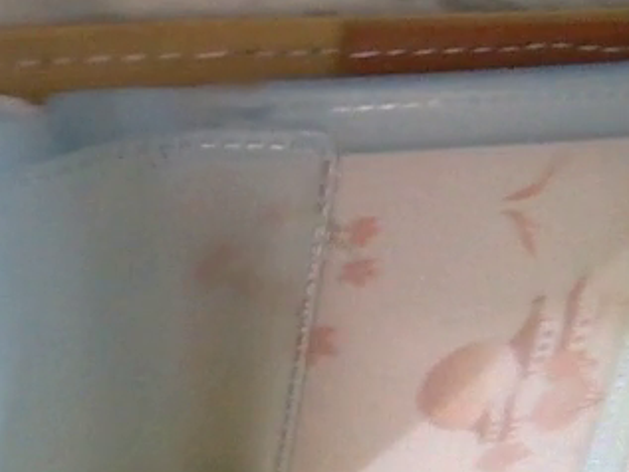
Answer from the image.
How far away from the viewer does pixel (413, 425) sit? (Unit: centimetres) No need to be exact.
10 centimetres
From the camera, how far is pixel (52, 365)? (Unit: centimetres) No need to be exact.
7 centimetres
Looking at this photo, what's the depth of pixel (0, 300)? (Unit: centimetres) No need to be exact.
7 centimetres
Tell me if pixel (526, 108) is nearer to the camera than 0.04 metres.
nope
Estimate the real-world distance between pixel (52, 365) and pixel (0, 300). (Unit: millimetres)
9 millimetres
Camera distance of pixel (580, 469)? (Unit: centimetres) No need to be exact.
11 centimetres
